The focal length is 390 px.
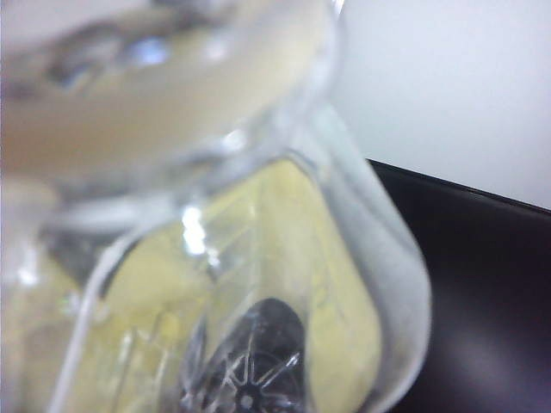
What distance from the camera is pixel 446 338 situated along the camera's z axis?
221 mm

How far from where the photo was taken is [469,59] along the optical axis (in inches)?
12.21

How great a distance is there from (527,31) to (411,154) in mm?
129

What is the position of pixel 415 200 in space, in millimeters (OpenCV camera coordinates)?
(78, -3, 226)

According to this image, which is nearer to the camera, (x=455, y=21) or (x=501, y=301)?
(x=501, y=301)

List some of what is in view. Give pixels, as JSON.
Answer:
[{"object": "bottle", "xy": [259, 259]}]

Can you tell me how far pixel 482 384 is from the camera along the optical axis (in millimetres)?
215

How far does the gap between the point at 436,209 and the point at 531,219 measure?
1.90 inches

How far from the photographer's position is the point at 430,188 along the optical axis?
22.4 centimetres

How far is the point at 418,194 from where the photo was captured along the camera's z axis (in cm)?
22.6

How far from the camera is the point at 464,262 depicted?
21.8 centimetres

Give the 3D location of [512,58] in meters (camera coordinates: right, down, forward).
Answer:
(0.179, -0.113, 0.302)

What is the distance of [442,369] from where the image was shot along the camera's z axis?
0.221 meters

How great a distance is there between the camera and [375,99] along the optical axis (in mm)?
324

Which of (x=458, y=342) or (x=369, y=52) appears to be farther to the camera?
(x=369, y=52)

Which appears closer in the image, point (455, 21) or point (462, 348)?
point (462, 348)

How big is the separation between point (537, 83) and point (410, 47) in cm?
9.9
